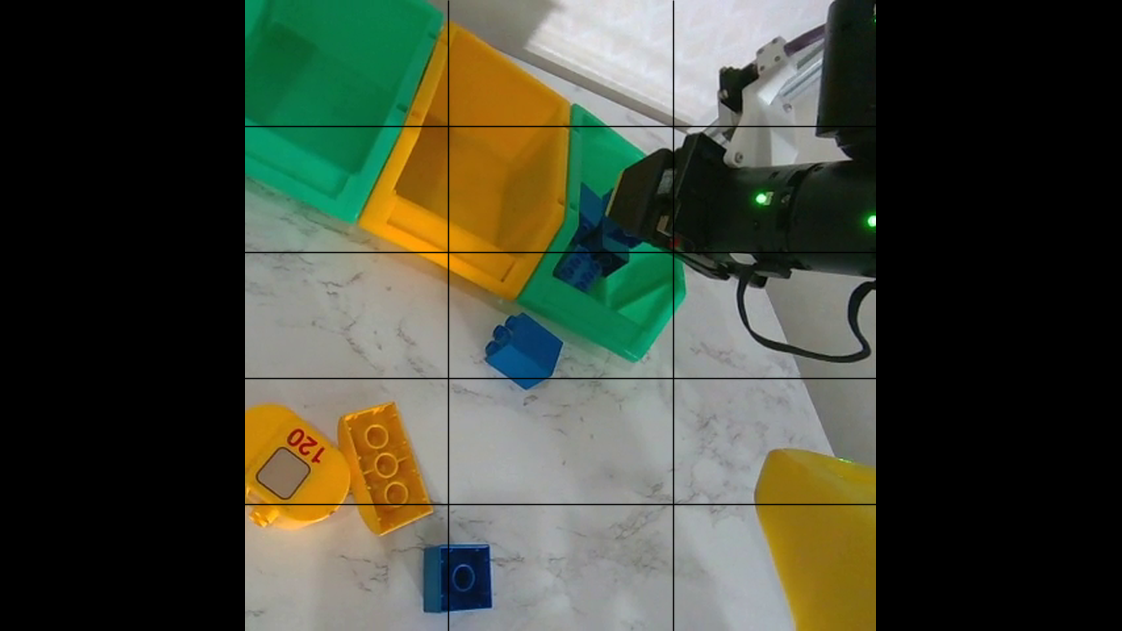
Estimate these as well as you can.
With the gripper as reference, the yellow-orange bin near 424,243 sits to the left.
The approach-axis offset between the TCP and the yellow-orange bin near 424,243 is 25 cm.
